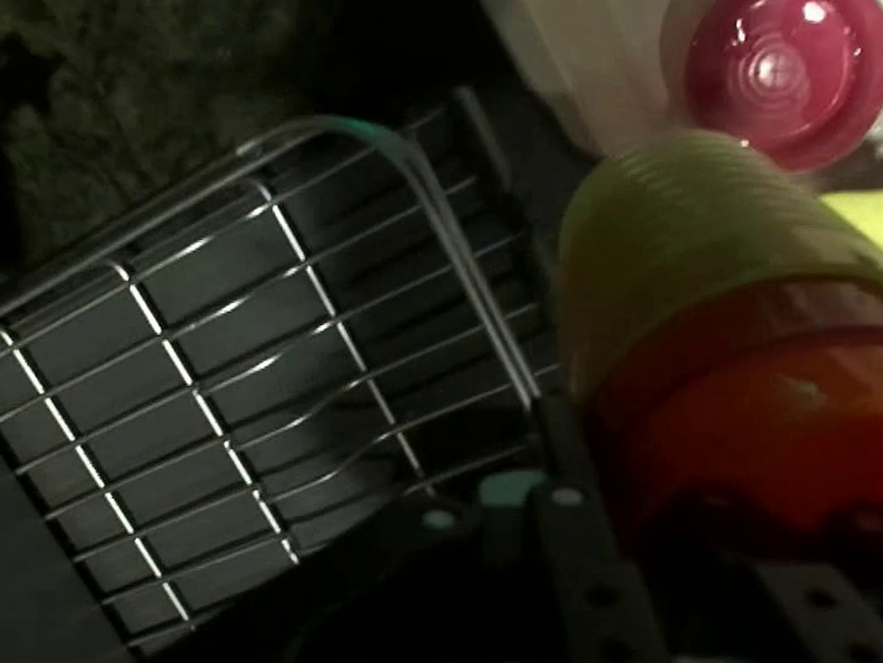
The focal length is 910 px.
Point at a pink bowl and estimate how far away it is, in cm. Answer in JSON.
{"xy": [789, 67], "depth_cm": 57.6}
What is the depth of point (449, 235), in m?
0.355
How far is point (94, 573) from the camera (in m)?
0.536
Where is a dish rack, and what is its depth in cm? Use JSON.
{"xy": [267, 364], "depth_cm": 46.2}
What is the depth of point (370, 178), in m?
0.409
